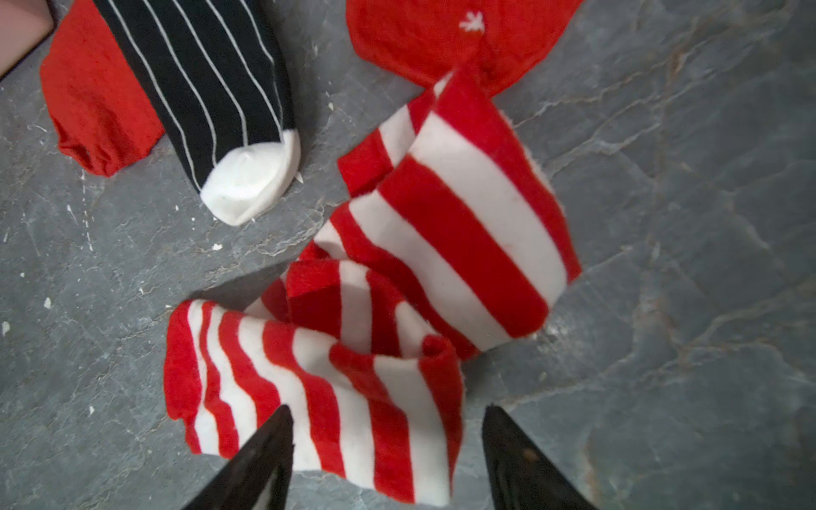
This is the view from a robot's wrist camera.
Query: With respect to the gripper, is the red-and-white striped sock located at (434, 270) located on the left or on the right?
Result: right
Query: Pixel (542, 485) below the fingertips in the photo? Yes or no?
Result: yes
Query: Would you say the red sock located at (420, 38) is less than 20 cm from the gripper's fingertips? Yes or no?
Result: yes
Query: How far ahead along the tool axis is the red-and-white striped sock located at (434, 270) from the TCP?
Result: about 0.019 m
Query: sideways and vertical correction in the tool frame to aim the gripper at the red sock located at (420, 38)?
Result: 0.010 m right / 0.109 m up
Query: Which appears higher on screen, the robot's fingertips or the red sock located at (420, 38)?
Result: the red sock located at (420, 38)
